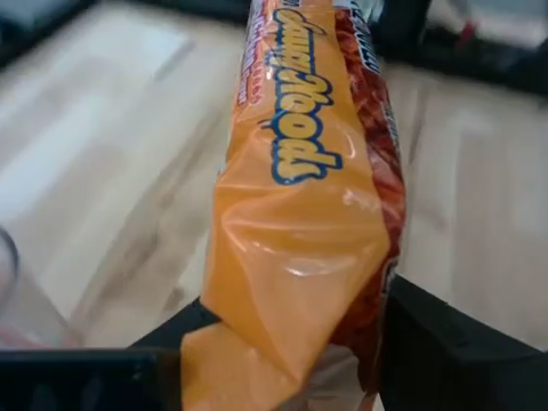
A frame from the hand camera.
Could you tell me how far apart the point at (529, 223) and the point at (192, 336) really are?
A. 144 mm
B. 1393 mm
C. 654 mm
D. 307 mm
=> D
Which one is deeper in the image, the point at (477, 42) or the point at (53, 121)?
A. the point at (53, 121)
B. the point at (477, 42)
=> B
how far is the point at (477, 42) from the point at (184, 270) in real life
A. 98 mm
B. 385 mm
C. 763 mm
D. 195 mm
=> B
Figure out whether the point at (184, 270) or the point at (192, 336) is nearer the camera.
A. the point at (192, 336)
B. the point at (184, 270)
=> A
I'd like the distance from the camera to the point at (529, 223).
A. 200 mm
B. 284 mm
C. 404 mm
D. 140 mm
=> B
Estimate the real-world distance between the point at (379, 249) and the point at (444, 121).
A. 201 mm
B. 334 mm
=> B
Tell me whether the point at (379, 249) is closer to the camera than the point at (444, 121).
A. No
B. Yes
=> B
